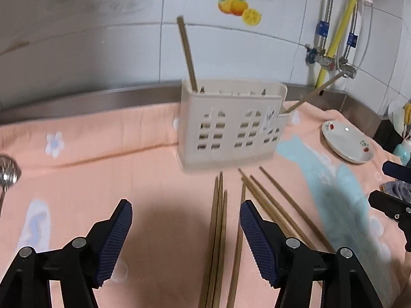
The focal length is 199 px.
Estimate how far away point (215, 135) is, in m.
0.291
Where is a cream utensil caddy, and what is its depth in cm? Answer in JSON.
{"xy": [232, 127], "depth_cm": 28.7}
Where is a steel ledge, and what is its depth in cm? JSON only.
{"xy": [71, 102], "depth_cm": 28.7}
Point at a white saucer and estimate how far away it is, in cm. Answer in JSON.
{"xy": [347, 140], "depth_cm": 44.2}
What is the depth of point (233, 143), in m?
0.309
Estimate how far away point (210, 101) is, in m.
0.251
